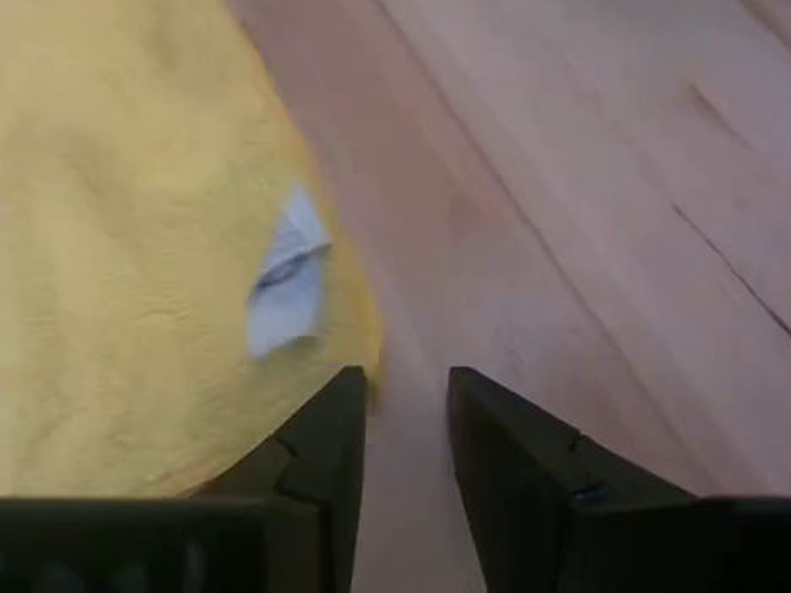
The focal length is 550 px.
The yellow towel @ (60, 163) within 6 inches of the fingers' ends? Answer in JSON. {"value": true}
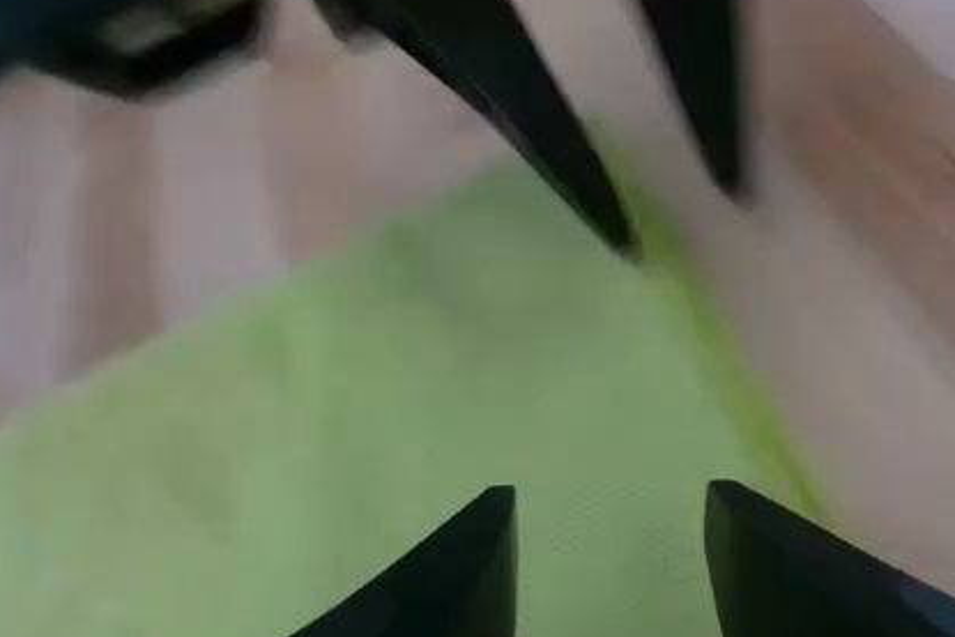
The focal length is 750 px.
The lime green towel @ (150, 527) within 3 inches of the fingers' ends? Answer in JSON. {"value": false}
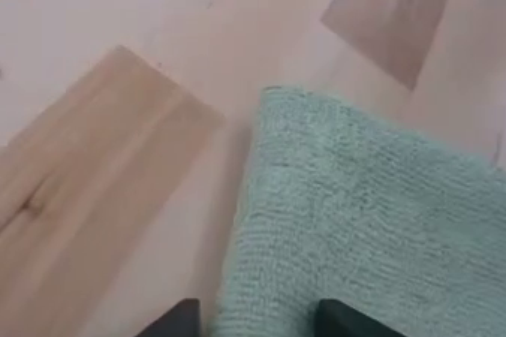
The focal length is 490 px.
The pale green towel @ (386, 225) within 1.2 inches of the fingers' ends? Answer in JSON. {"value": false}
